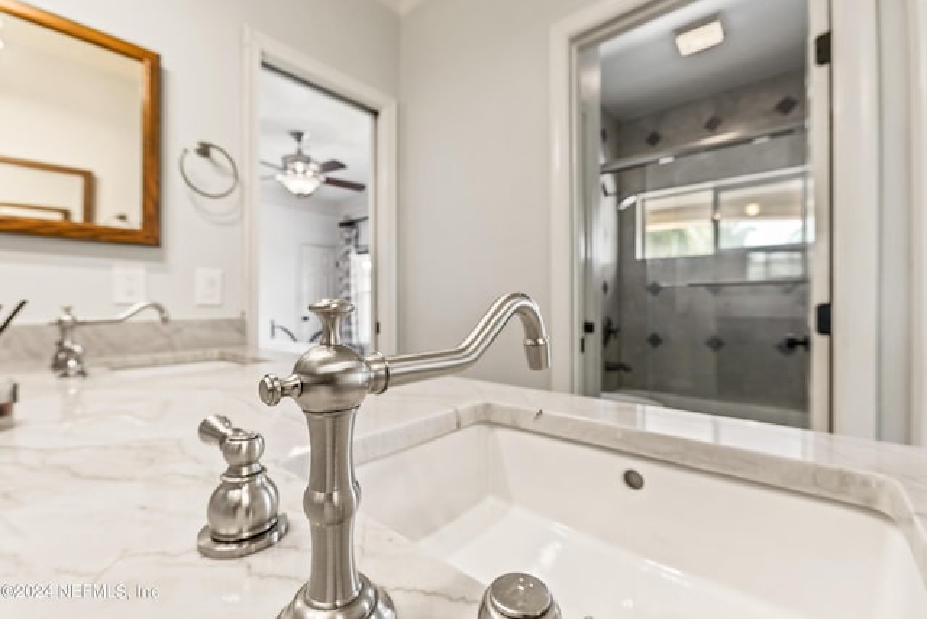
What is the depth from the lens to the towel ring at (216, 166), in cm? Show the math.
Edges: (178, 170), (238, 170)
Physical size parallel to the image plane ~ 18.6 cm
Size in pixels = 238 - 178 = 60 px
Focal length ~ 430 px
Depth = focal length * physical size / size in pixels = 430 * 18.6 / 60 = 133.3 cm
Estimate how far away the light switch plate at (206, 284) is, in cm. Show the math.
Edges: (208, 267), (208, 306)
Physical size parallel to the image plane ~ 12.4 cm
Size in pixels = 306 - 267 = 39 px
Depth = focal length * physical size / size in pixels = 430 * 12.4 / 39 = 136.7 cm
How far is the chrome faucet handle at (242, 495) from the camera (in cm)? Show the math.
Edges: (225, 416), (223, 558)
Physical size parallel to the image plane ~ 10.9 cm
Size in pixels = sqrt((225 - 223)**2 + (558 - 416)**2) = 142 px
Depth = focal length * physical size / size in pixels = 430 * 10.9 / 142 = 33.0 cm
